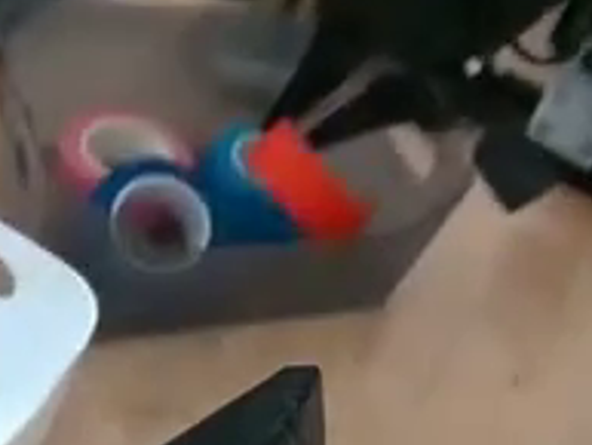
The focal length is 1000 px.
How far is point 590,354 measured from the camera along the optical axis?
51.7 cm

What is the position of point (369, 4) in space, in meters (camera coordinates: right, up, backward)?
(0.031, 0.089, -0.406)

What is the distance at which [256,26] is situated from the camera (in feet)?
1.88

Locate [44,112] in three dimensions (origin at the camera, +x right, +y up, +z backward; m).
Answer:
(-0.122, 0.055, -0.519)

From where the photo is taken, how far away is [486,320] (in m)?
0.51

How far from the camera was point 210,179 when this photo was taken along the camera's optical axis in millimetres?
496

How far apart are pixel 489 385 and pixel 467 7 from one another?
0.631 feet

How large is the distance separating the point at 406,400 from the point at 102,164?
18.1 cm

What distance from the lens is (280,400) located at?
0.10 metres

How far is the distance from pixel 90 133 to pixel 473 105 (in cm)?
18.3

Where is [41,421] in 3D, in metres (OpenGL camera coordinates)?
(-0.081, -0.065, -0.338)

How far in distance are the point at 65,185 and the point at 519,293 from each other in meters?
0.24

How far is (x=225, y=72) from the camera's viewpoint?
0.58 meters

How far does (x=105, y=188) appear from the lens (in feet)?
1.43

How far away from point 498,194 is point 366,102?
0.07m

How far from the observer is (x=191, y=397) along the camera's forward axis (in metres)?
0.42

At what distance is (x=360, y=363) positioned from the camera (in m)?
0.47
